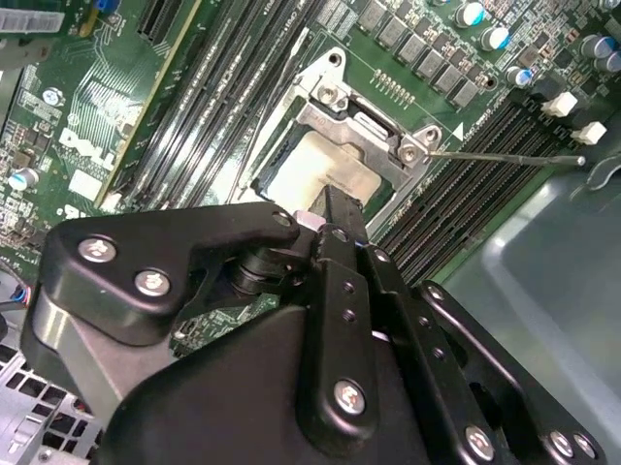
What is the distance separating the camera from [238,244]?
0.319 ft

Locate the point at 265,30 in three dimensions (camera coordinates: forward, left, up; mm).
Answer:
(157, 18, 83)

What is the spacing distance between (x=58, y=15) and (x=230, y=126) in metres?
0.072

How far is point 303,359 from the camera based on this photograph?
0.237 ft

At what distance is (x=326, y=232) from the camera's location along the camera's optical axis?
0.397 feet

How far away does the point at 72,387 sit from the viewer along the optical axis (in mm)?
73

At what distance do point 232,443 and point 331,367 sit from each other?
0.020m

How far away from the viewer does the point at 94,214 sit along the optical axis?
0.644 ft

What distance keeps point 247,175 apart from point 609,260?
0.512 feet

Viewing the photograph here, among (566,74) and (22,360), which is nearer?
(566,74)

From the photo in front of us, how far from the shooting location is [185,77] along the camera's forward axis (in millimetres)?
163

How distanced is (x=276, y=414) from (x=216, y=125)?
14.2 centimetres

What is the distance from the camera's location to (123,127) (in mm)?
176

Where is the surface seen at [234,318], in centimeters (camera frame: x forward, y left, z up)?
(22.8, 4.4, -5.2)

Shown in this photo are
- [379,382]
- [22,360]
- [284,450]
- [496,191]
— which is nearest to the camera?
[284,450]

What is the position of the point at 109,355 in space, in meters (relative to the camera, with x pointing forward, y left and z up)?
(0.063, 0.033, -0.021)

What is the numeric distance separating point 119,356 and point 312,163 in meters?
0.130

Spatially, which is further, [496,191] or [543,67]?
[496,191]

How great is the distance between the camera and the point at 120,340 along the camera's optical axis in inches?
2.56

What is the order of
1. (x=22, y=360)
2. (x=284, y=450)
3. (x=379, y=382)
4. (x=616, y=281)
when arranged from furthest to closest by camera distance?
(x=22, y=360) → (x=616, y=281) → (x=379, y=382) → (x=284, y=450)

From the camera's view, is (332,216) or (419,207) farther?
(419,207)

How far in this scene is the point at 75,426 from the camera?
0.235 m
